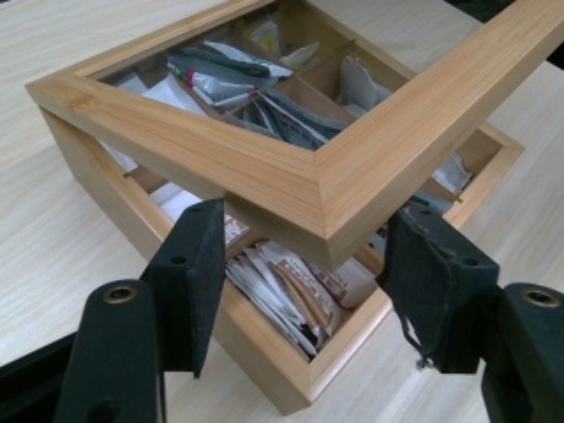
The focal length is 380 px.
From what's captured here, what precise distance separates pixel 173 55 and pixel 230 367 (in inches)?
8.23

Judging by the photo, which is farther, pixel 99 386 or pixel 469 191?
pixel 469 191

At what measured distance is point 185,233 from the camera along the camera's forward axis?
3.33 inches

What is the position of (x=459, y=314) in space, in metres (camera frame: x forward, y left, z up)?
(0.075, -0.034, -0.020)

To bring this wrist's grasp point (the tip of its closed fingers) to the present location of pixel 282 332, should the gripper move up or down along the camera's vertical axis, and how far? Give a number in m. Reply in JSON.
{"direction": "down", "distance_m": 0.049}

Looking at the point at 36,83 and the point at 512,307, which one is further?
the point at 36,83

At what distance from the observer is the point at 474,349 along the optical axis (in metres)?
0.08

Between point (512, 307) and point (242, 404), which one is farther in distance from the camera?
point (242, 404)

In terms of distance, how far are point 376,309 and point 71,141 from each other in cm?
19.5

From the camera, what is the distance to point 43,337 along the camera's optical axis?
0.23m

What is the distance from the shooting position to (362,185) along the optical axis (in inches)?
3.85

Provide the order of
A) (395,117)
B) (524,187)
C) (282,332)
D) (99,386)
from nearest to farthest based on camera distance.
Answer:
(99,386) → (395,117) → (282,332) → (524,187)

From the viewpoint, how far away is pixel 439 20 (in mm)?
473

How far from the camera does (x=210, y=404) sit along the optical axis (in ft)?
0.73

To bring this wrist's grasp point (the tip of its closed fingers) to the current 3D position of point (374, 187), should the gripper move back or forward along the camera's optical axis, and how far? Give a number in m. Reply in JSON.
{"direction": "back", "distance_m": 0.017}

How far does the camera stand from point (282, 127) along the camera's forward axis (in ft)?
0.83

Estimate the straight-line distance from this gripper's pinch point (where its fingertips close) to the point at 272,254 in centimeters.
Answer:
10.4

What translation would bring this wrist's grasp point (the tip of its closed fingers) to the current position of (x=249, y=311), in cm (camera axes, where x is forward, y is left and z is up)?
(6.4, 2.3, -3.9)

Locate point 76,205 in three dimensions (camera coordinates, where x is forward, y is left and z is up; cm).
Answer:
(27.7, 15.1, 0.5)

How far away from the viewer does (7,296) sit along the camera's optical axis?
23.7 cm

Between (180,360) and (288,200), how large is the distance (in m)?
0.05

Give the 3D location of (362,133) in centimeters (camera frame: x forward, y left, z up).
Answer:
(11.8, -2.5, 2.4)

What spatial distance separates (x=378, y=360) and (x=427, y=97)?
0.18 meters

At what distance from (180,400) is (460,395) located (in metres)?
0.18

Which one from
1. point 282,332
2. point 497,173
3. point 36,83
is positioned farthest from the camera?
point 497,173

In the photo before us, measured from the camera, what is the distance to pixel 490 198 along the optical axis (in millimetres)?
337

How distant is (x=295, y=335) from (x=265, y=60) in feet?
0.63
